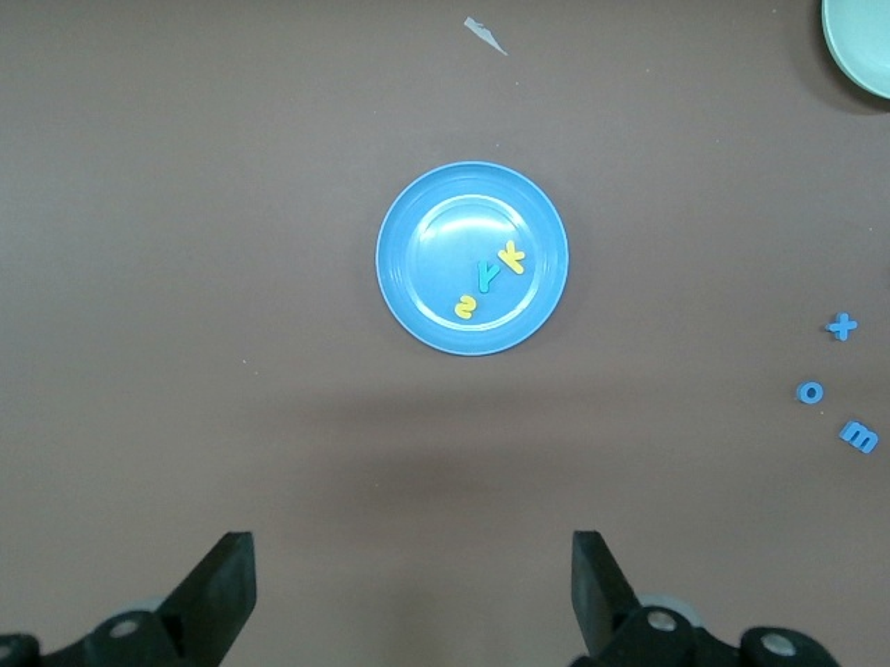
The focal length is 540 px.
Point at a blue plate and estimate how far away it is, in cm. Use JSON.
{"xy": [470, 243], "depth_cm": 56.6}
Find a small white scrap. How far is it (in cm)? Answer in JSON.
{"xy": [480, 31], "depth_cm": 54.6}
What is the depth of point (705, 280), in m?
0.58
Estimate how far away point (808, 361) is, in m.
0.58
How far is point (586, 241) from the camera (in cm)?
57.1
